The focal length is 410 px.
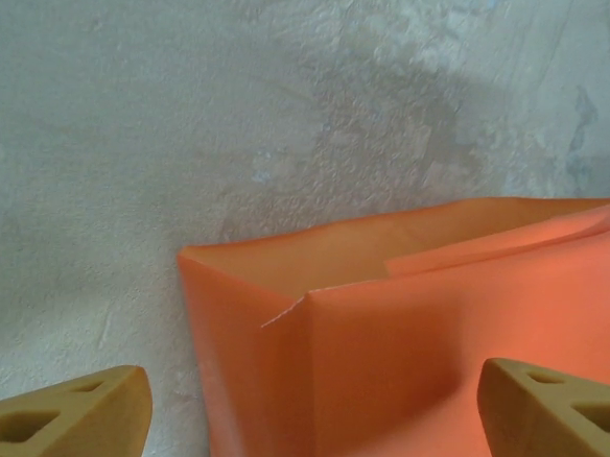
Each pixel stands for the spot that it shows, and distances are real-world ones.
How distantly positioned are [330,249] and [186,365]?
62 millimetres

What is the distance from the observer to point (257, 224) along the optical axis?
0.142m

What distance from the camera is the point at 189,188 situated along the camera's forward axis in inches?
5.05

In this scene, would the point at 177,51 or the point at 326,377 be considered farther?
the point at 177,51

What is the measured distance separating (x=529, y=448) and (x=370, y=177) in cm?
11.3

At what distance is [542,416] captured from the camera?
0.069m

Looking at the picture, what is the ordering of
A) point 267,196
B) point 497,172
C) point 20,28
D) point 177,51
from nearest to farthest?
point 20,28, point 177,51, point 267,196, point 497,172

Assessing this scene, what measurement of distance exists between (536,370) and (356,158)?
10.2cm

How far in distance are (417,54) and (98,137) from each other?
13.4 centimetres

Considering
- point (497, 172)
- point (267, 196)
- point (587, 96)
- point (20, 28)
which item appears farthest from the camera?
point (587, 96)

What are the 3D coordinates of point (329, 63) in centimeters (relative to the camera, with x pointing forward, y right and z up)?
(15.3, 0.9, 6.2)

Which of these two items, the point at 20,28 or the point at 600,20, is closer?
the point at 20,28

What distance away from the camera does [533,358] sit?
0.113 metres

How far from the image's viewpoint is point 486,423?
91mm

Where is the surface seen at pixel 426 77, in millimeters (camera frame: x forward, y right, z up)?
(181, 54, 67)

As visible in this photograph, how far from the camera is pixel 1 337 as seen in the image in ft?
0.344

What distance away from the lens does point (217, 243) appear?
13.5 cm

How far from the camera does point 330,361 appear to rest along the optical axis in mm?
77

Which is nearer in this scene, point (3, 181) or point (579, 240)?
point (3, 181)

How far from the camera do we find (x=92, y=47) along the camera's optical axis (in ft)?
0.365

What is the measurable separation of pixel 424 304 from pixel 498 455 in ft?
0.116

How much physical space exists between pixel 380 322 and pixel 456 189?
0.440ft

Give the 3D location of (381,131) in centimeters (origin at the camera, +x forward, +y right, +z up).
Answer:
(16.9, 3.2, 4.0)
